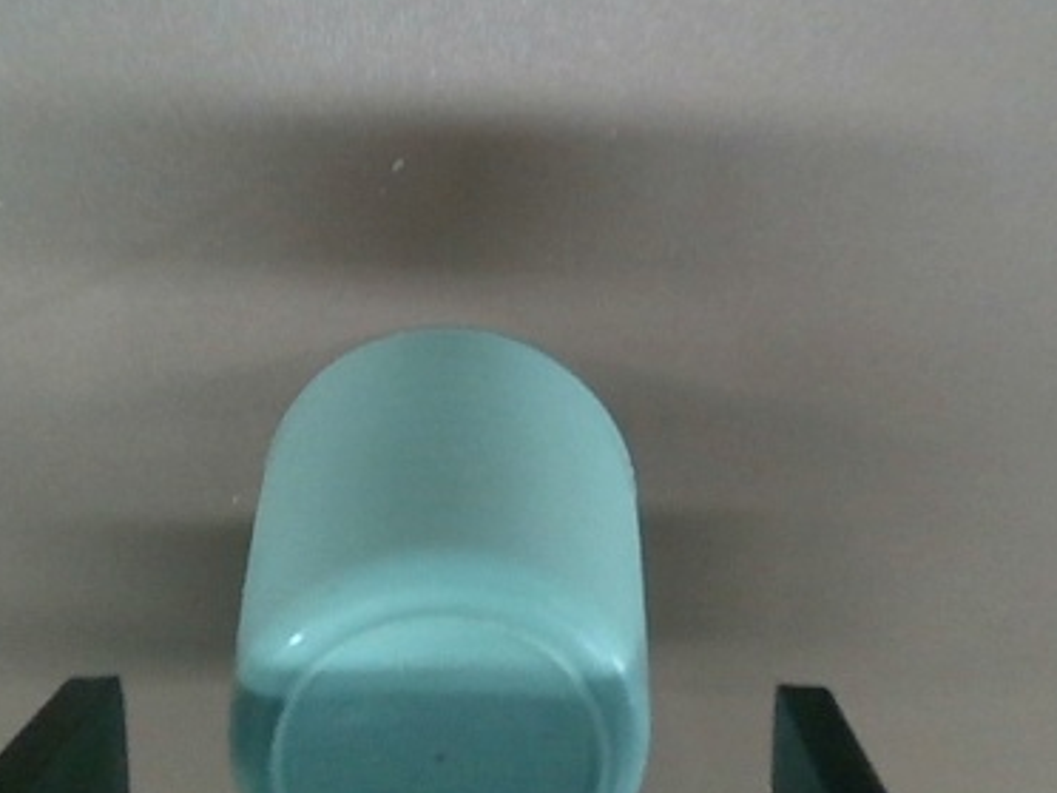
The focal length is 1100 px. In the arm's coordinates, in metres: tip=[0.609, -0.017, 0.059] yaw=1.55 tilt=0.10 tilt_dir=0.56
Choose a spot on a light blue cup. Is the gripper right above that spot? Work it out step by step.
Light blue cup: at (441, 731)
Spot straight below the gripper: (460, 711)
Offset right in the picture ~ -0.002 m
Offset up in the picture ~ 0.010 m
Picture right, in the arm's axes = (cos(yaw), sin(yaw)) = (cos(1.55), sin(1.55)) = (0.021, 1.000)
Picture up, in the arm's axes = (-sin(yaw), cos(yaw)) = (-1.000, 0.021)
Move = offset right * picture right + offset up * picture up = -0.002 * (0.021, 1.000) + 0.010 * (-1.000, 0.021) = (-0.010, -0.002) m
Goal = tip + move = (0.609, -0.017) + (-0.010, -0.002) = (0.599, -0.019) m
Length of the move = sqrt((-0.010)**2 + (-0.002)**2) = 0.010 m
Lined up (within 0.02 m)? 0.010 < 0.02, so yes
